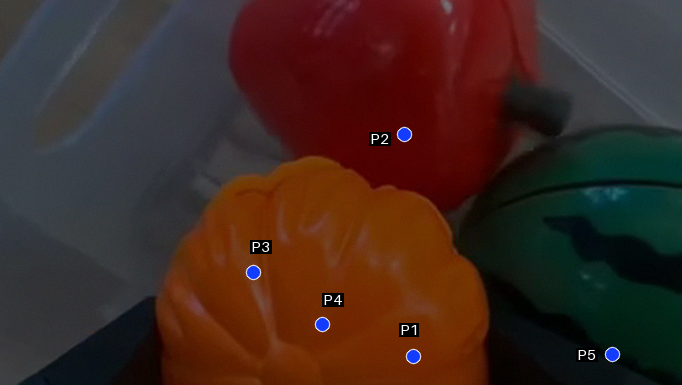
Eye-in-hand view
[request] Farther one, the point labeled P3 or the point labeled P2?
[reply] the point labeled P2
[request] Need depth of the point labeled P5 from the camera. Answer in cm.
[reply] 9.3 centimetres
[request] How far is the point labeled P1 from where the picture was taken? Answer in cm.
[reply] 7.9 centimetres
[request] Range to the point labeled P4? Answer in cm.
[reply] 7.9 centimetres
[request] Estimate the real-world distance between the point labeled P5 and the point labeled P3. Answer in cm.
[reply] 5.4 centimetres
